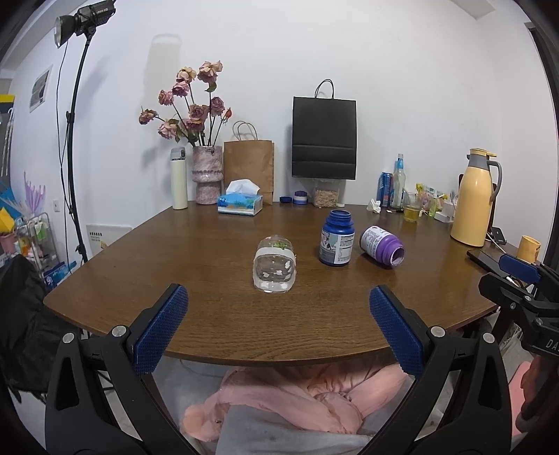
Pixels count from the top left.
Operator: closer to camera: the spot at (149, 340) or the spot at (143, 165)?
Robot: the spot at (149, 340)
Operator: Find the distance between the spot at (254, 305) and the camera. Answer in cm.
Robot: 28.5cm
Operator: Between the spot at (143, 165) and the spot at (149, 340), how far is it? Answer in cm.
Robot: 108.1cm
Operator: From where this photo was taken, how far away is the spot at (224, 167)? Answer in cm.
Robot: 87.5cm
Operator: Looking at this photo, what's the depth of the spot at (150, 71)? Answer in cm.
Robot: 73.9cm
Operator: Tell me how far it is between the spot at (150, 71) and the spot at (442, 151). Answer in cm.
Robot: 160.3cm
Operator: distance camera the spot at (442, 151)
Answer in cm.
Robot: 88.1cm
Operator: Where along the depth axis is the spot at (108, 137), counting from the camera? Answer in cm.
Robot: 82.4cm
